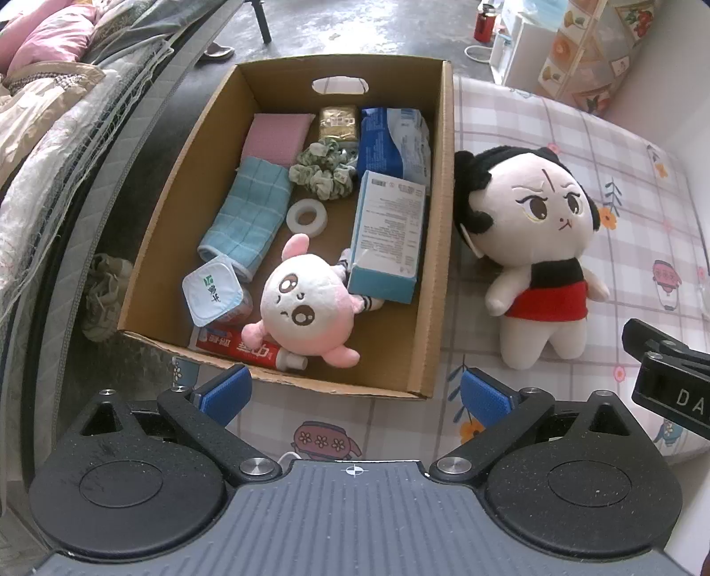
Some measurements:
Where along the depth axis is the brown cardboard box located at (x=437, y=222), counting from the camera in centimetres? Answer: approx. 25.2cm
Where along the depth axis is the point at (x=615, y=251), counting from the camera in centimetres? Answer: approx. 33.1cm
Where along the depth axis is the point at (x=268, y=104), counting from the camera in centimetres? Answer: approx. 41.3cm
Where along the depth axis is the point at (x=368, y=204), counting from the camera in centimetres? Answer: approx. 32.2cm
